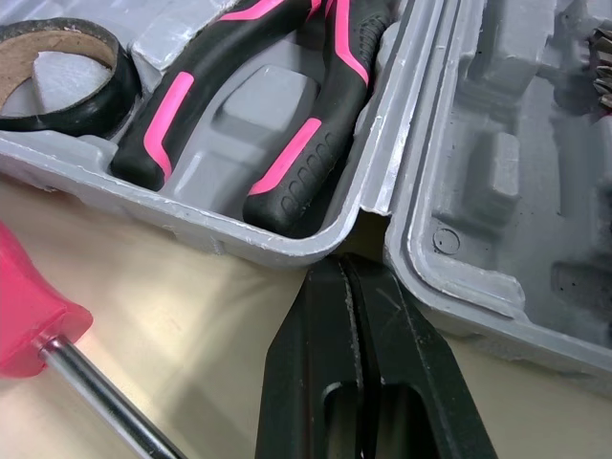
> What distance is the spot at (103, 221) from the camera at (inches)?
4.0 inches
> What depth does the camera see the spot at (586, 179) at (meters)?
0.112 meters
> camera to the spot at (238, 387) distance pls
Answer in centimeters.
8.7 centimeters
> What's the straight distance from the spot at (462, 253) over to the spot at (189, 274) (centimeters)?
7.2 centimeters
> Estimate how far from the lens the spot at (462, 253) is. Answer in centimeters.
10.1 centimeters
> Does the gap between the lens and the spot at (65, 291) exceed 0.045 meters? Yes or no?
Yes
